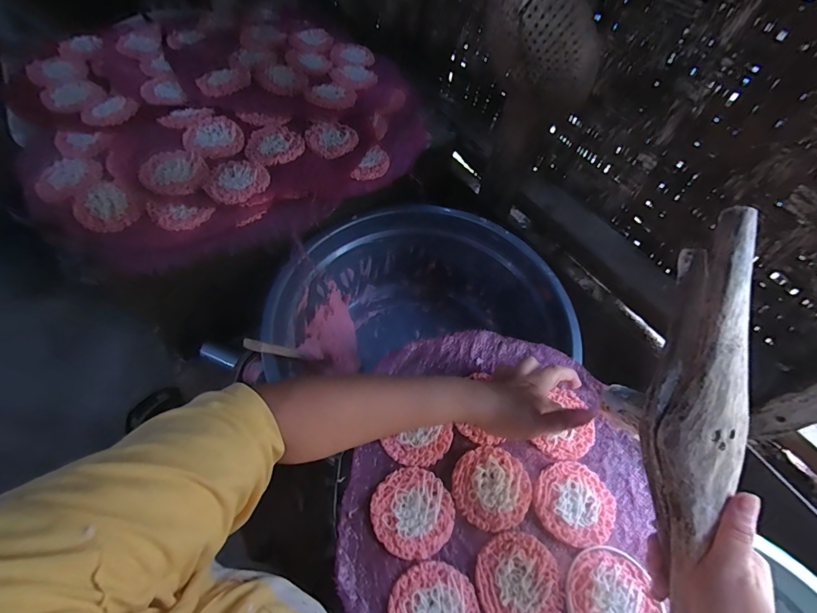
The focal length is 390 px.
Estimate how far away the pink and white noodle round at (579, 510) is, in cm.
40.0
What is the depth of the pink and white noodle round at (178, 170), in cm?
50.7
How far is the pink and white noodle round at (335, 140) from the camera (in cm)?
58.0
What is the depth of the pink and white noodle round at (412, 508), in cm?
38.3
